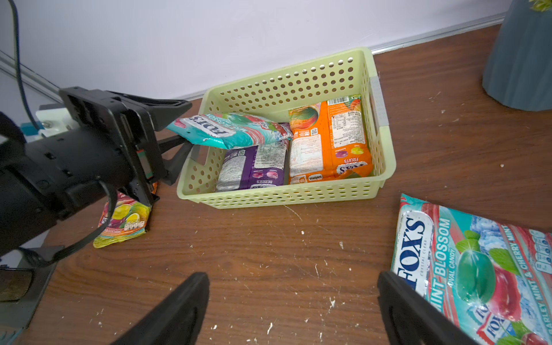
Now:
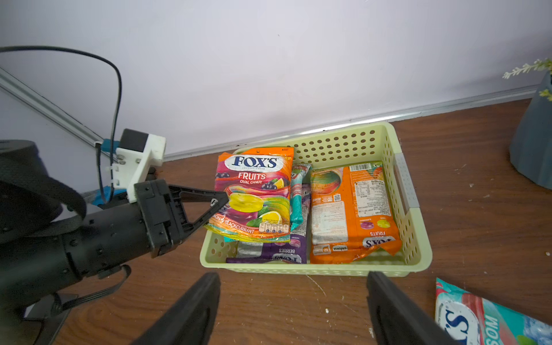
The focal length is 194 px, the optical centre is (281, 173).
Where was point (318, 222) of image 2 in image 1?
[295, 156]
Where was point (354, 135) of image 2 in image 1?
[331, 65]
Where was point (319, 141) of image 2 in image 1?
[296, 74]
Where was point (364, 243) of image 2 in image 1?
[338, 170]
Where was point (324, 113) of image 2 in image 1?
[303, 49]
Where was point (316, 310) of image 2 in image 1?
[292, 233]
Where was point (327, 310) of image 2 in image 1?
[302, 232]
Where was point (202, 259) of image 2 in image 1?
[179, 192]
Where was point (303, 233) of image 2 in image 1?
[280, 166]
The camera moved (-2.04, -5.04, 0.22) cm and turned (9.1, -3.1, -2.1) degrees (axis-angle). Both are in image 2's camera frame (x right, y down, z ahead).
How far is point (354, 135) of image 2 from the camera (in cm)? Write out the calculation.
Same point in image 1: (331, 65)
Lens distortion: small, but non-square pixels can throw off triangulation
Depth by eye ≈ 33.2 cm
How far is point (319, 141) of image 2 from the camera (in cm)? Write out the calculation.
Same point in image 1: (296, 74)
Lens distortion: small, but non-square pixels can throw off triangulation
Depth by eye ≈ 34.9 cm
